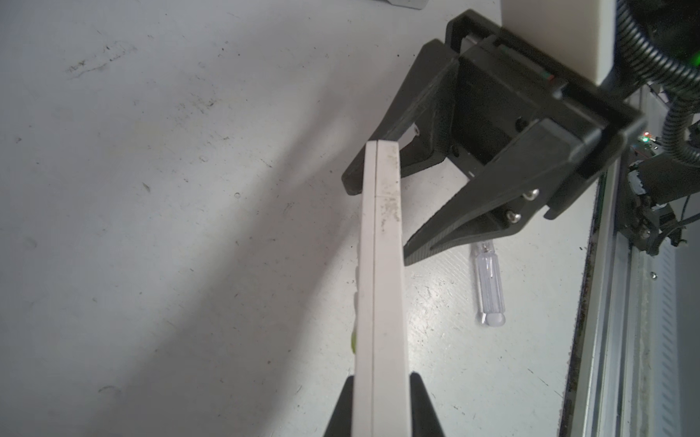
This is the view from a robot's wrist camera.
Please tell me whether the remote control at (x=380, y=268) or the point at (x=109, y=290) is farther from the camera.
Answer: the point at (x=109, y=290)
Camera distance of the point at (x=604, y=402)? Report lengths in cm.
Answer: about 21.6 cm
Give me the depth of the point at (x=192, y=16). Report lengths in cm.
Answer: about 21.8 cm
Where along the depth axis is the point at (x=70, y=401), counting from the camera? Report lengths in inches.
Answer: about 5.0 in
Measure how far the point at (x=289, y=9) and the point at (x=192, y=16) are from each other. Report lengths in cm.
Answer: about 8.1 cm
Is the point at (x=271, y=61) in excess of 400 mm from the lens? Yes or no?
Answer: no
